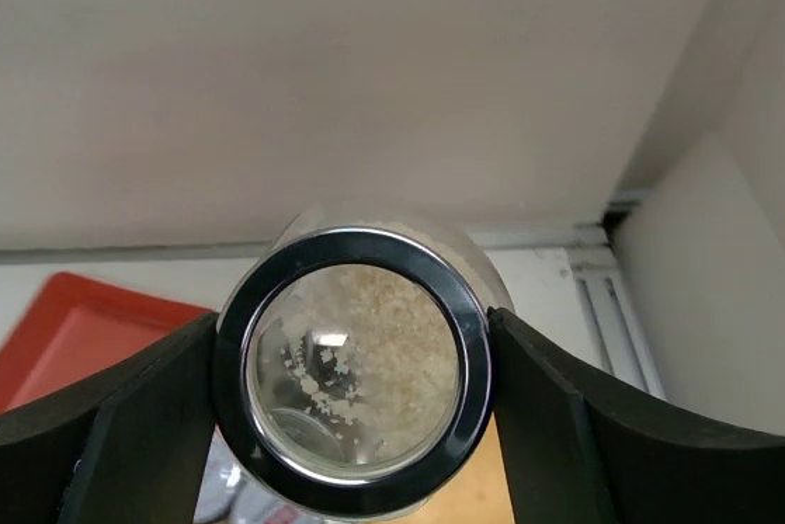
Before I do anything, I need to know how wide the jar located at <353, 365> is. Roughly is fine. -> 65 millimeters
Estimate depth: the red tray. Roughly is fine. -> 555 millimeters
